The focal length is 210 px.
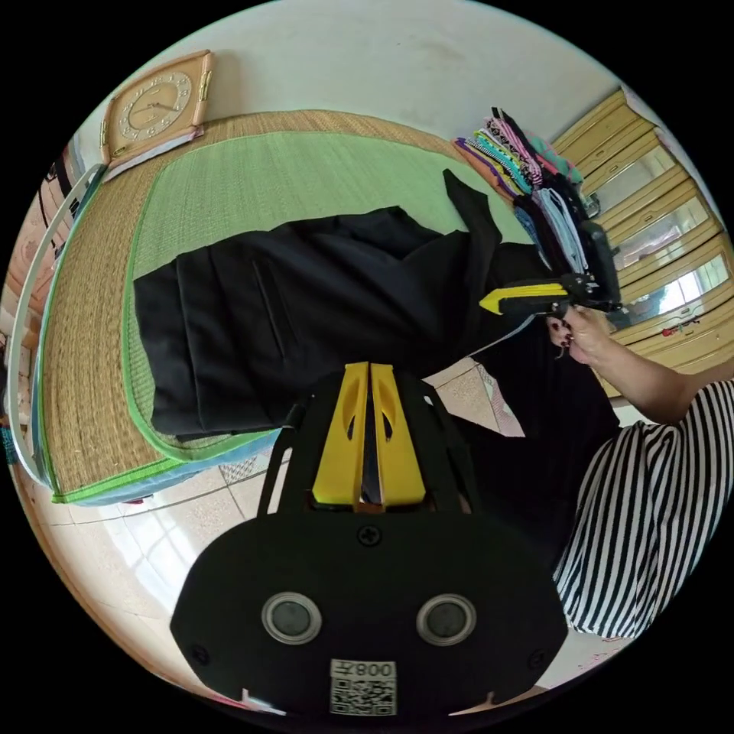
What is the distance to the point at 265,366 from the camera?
0.190 m

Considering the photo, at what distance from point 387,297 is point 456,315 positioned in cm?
12.4

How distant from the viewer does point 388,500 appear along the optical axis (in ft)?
0.201

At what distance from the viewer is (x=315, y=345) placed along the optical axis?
0.215 meters

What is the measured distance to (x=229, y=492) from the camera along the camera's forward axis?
59.3 cm

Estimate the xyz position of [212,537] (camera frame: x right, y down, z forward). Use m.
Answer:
(-0.591, 0.614, 0.522)

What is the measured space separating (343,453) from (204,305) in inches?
8.47

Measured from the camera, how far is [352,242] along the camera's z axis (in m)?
0.258

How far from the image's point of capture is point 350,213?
31.7 centimetres

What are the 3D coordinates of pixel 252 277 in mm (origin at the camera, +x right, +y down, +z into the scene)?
(-132, -108, 207)

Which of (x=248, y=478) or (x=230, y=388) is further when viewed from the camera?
(x=248, y=478)

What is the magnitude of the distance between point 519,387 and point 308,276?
49.4 cm

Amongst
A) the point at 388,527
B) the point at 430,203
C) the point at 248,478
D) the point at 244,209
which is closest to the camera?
the point at 388,527

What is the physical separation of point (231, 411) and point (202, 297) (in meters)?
0.125

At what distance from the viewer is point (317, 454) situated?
2.89 inches

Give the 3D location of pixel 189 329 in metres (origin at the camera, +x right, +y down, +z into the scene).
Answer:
(-0.180, -0.043, 0.167)

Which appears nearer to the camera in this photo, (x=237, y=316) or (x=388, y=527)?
(x=388, y=527)

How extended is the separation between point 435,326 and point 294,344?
18.9 cm

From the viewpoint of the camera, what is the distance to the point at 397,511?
62 millimetres

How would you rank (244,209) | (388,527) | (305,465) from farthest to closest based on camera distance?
(244,209) > (305,465) > (388,527)

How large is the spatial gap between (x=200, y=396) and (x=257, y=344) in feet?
0.244

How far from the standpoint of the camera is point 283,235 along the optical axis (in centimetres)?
23.7

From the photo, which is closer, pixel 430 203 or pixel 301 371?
pixel 301 371
